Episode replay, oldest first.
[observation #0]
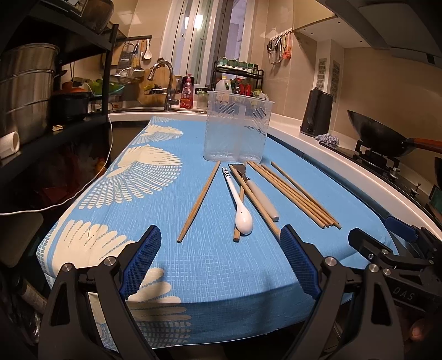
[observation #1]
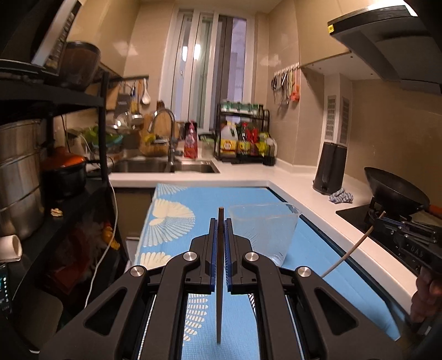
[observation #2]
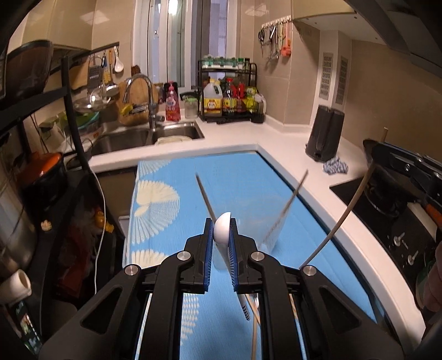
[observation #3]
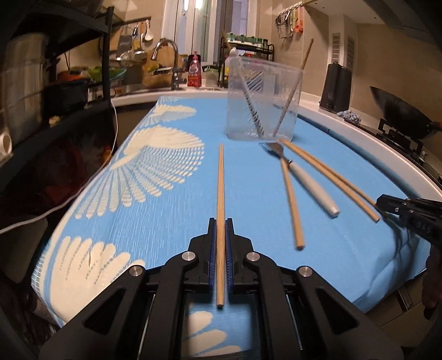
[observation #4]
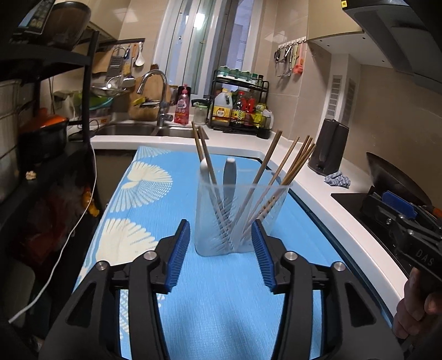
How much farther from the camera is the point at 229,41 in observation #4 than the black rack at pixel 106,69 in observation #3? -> 0.524 meters
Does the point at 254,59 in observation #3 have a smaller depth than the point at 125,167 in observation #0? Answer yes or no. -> Yes
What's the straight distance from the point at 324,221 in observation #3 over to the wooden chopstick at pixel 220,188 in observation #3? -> Roughly 0.113 meters
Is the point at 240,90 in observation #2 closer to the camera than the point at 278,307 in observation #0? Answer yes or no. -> No
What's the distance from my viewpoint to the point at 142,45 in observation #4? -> Roughly 0.833 meters
